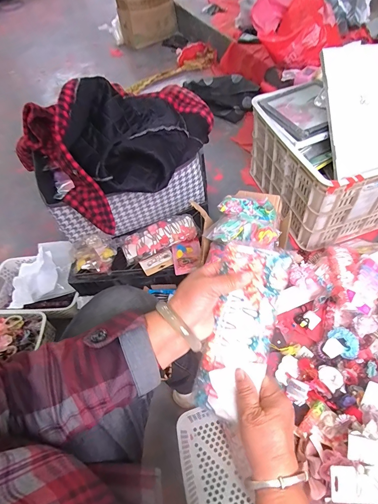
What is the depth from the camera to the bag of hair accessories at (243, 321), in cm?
35.0
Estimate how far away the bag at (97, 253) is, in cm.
76.8
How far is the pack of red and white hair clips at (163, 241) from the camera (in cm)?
80.0
